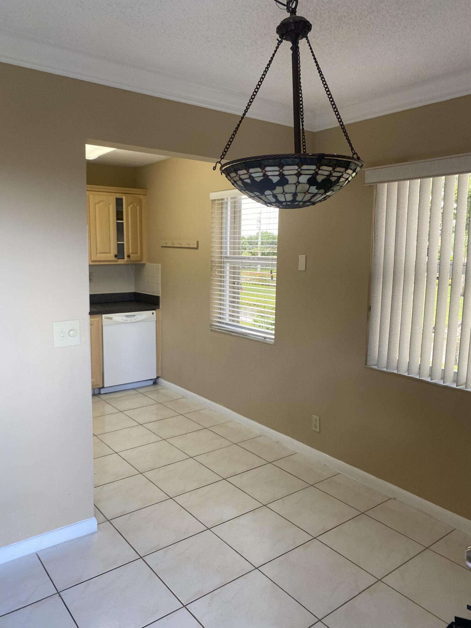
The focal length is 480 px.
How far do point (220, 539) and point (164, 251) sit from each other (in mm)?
3219

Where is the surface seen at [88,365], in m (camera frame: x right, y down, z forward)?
(-0.79, 0.28, 2.56)

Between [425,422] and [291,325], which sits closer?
[425,422]

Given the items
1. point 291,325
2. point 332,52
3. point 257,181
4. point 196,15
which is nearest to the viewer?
point 257,181

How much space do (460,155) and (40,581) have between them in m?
2.93

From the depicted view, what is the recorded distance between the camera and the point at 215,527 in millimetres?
2666

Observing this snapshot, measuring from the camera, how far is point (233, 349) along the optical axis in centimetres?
420

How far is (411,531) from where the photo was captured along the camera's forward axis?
2.66m

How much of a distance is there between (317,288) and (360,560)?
68.2 inches

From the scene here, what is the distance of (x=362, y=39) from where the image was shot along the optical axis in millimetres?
2117

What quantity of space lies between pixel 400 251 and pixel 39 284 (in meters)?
2.02

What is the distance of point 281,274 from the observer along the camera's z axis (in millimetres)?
3660

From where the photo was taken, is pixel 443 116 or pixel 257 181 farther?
pixel 443 116

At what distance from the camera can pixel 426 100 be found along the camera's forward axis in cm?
266

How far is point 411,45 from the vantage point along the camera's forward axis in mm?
2158

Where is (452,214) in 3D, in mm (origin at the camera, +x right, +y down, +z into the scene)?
(1167, -535, 2555)

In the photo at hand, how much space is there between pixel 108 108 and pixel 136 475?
7.54 feet

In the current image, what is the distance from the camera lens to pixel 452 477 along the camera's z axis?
2689 millimetres

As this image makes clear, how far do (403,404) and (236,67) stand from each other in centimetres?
214

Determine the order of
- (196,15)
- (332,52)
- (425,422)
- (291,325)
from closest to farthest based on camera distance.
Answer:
(196,15)
(332,52)
(425,422)
(291,325)

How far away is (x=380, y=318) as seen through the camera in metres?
2.99

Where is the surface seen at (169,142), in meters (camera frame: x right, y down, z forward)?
(-0.38, -0.98, 2.72)
